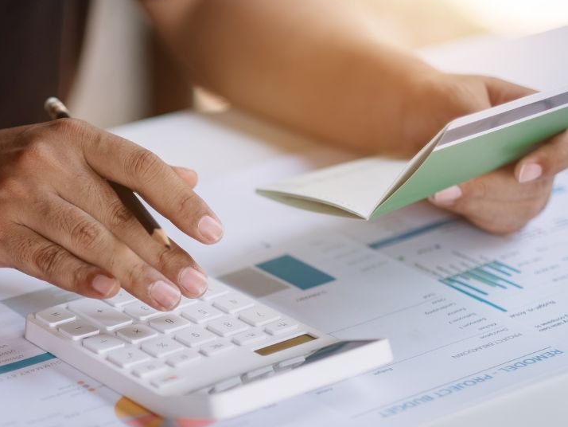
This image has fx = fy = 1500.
the white calculator major axis length:
17 cm
3D distance between the white calculator at (197, 352) and the pencil at (118, 188):
12 cm
camera depth of the calculator key at (101, 314):
77 cm
